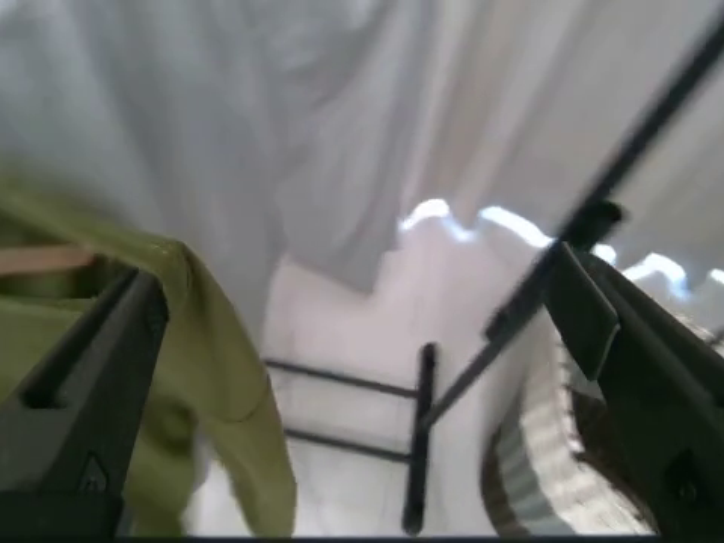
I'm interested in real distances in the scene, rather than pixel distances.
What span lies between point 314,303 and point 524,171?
63.7 cm

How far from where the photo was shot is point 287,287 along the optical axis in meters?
1.246

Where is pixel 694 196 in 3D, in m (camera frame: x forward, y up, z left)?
(1.201, 0.176, -0.783)

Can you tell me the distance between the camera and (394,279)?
1302 mm

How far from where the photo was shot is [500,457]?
2.985ft

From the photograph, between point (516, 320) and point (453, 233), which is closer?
point (516, 320)

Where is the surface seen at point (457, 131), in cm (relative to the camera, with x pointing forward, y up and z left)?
(120.8, 34.0, -23.1)

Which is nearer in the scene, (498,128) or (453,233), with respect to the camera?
(498,128)

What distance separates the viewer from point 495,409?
114.7 cm

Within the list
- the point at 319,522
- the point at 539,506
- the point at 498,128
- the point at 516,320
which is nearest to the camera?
the point at 516,320

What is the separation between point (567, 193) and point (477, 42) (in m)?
0.498

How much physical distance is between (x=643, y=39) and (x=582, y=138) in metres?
0.246

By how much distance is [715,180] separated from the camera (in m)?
1.156

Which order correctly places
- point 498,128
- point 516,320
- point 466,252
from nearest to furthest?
point 516,320
point 498,128
point 466,252

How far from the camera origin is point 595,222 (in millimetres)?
481

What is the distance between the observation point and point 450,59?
1.066m

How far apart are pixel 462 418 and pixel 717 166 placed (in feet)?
2.595

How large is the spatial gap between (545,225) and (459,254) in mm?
269

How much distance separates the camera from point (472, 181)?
1.300 meters

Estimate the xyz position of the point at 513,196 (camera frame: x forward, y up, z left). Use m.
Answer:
(1.372, 0.205, -0.412)

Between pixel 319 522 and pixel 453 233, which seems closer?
pixel 319 522

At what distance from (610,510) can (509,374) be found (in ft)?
1.874

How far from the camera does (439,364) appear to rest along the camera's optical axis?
1.177m
